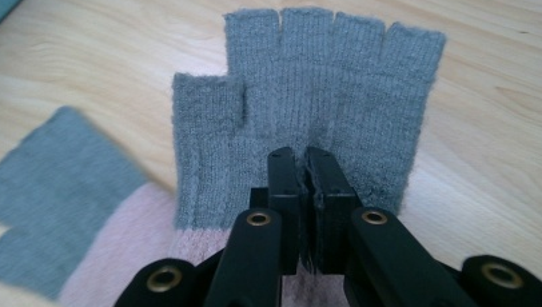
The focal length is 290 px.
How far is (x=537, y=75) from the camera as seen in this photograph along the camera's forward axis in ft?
0.689

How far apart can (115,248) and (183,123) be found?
0.397 feet

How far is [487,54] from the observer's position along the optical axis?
0.717 feet

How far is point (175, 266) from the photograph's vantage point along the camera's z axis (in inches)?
2.36

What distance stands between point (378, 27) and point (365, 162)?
5.4 cm

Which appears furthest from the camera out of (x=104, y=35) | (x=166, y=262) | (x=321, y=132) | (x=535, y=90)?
(x=104, y=35)

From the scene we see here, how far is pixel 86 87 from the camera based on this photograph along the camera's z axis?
0.232m

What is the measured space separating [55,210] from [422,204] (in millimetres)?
247

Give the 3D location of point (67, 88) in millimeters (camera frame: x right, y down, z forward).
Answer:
(-165, -53, 234)

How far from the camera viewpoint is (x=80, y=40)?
250 mm

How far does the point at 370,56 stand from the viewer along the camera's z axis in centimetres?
11.5

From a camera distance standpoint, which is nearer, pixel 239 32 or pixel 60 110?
pixel 239 32

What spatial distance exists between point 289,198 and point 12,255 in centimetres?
21.6

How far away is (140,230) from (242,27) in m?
0.145

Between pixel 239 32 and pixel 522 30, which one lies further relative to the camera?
pixel 522 30

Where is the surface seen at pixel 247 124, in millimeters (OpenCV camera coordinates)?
(-10, -12, 122)

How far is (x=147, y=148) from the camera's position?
0.690ft

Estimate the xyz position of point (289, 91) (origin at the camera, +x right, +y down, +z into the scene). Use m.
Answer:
(0.007, -0.025, 0.118)

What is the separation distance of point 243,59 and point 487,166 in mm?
177

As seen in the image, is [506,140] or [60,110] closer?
[506,140]

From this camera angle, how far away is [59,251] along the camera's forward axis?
0.622 feet

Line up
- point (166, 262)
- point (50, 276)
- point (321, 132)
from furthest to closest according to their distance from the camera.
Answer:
point (50, 276) > point (321, 132) > point (166, 262)

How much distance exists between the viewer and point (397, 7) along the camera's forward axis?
0.239m
